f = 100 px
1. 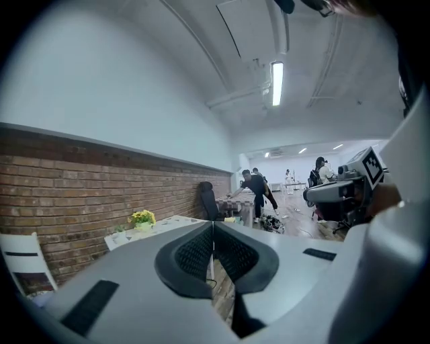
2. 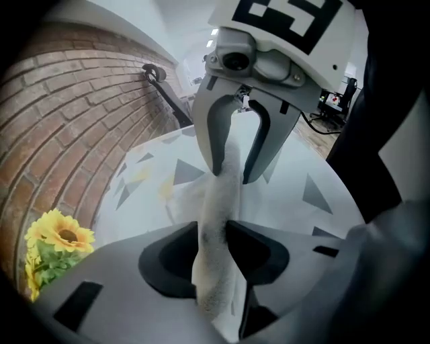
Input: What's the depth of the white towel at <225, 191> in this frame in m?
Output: 0.12
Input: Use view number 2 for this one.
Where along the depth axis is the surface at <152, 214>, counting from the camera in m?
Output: 0.16
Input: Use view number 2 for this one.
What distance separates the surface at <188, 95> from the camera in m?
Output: 1.05
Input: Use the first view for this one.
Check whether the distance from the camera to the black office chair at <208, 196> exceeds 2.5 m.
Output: no
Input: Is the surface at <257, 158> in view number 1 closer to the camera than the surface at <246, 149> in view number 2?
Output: no
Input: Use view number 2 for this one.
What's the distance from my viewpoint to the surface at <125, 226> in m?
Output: 0.15
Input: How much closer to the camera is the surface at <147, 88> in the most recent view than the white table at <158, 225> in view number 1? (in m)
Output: 0.24
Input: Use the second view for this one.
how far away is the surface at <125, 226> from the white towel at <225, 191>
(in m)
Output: 0.21
